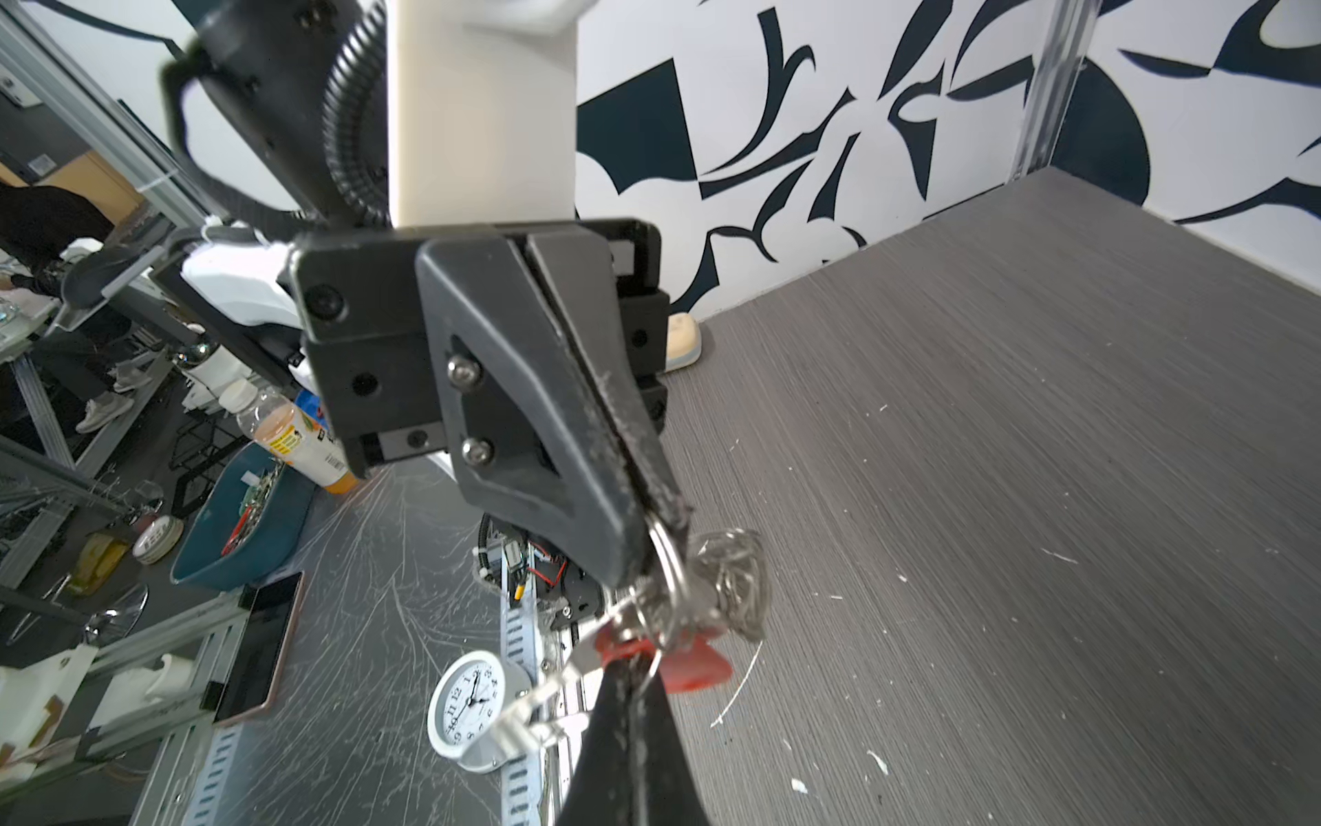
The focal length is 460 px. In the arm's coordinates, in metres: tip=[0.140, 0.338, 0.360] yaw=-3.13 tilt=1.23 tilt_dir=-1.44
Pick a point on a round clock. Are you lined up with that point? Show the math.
Round clock: at (484, 681)
Spot straight below the gripper: (784, 814)
Gap right in the image ≈ -0.245 m
Gap up in the image ≈ 0.096 m
Image right, in the arm's axes = (cos(yaw), sin(yaw)) = (cos(-3.13), sin(-3.13)) = (-1.000, -0.012)
Image up, in the arm's axes = (-sin(yaw), cos(yaw)) = (0.012, -1.000)
Move = gap right × image right + gap up × image up = -0.245 × (-1.000, -0.012) + 0.096 × (0.012, -1.000) = (0.246, -0.093) m
Goal = tip + move = (0.140, 0.338) + (0.246, -0.093) = (0.386, 0.245) m
Length of the move = √(0.246² + (-0.093)²) = 0.263 m
Lined up (within 0.02 m)? 0.263 ≥ 0.02, so no
